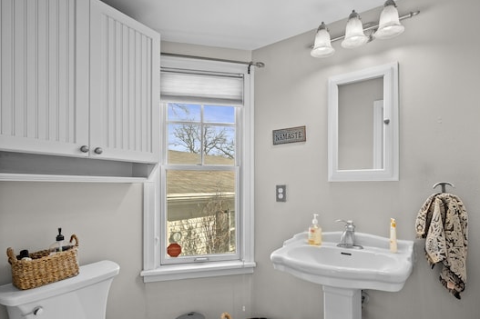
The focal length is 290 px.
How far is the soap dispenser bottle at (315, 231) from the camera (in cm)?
189.0
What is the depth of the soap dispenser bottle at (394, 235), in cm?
166.3
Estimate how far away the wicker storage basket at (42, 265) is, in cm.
141.0
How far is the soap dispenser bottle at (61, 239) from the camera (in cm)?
155.5
